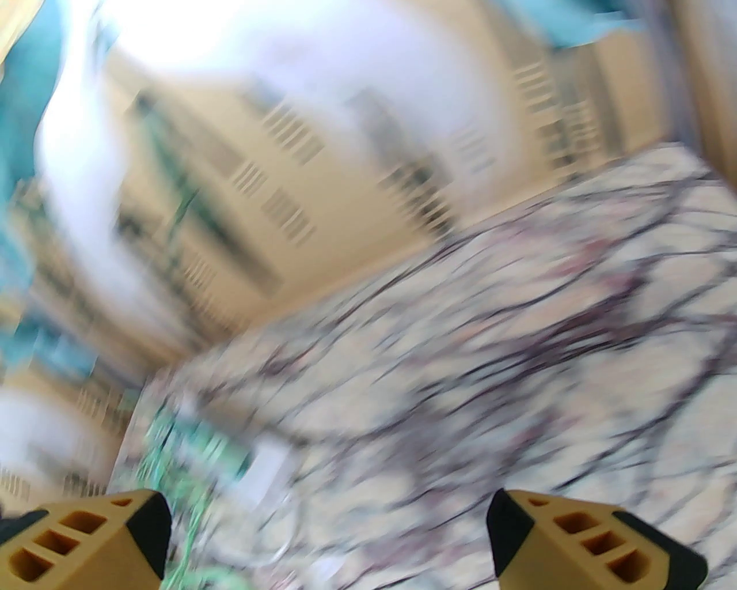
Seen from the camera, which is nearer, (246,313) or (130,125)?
(130,125)

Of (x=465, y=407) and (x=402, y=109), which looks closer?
(x=465, y=407)

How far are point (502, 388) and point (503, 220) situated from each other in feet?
0.75

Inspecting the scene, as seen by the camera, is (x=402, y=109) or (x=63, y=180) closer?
(x=402, y=109)

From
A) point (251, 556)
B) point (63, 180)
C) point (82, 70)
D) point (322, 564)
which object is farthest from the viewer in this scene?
point (63, 180)

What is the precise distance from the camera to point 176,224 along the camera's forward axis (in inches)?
21.30

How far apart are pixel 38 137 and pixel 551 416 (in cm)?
77.1

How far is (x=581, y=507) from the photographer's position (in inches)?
2.57

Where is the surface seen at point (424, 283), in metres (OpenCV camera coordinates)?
(0.110, -0.018, 0.460)

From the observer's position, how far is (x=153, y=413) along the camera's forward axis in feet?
2.28

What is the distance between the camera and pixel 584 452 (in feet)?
0.72

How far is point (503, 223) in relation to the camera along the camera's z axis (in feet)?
1.43

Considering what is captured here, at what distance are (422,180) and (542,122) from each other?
0.18 m

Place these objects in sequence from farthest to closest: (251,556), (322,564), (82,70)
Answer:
(82,70)
(251,556)
(322,564)

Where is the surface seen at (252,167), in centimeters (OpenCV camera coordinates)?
(-10.3, -16.8, 47.0)

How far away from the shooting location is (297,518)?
0.34m

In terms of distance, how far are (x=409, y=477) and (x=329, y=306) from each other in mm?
297

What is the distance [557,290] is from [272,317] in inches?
17.84

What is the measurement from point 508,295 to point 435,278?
0.11m

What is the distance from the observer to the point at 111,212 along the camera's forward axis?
53.4cm

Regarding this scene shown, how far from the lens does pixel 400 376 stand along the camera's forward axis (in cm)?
39.0

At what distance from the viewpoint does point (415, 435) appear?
13.04 inches

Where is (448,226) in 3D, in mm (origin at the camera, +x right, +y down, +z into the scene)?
(156, -97, 500)
